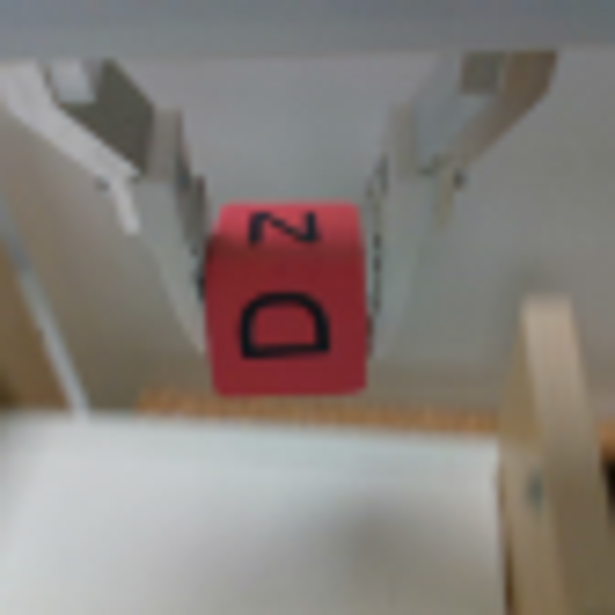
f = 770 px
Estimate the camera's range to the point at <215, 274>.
The point at <215, 274> sits 0.171 m from the camera.

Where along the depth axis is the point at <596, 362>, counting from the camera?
The z-distance from the camera to the point at <596, 362> is 0.401 m.

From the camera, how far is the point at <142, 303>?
The depth at the point at <142, 303> is 0.403 m.

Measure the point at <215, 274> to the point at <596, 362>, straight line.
The point at <215, 274> and the point at <596, 362> sit about 0.287 m from each other.

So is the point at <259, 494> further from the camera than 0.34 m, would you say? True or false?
false

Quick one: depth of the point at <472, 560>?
The image puts the point at <472, 560> at a depth of 0.246 m.

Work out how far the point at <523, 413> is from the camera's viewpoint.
The z-distance from the camera to the point at <523, 413> is 0.227 m.

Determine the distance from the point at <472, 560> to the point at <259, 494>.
Between the point at <472, 560> and the point at <259, 494>, the distance is 0.073 m.

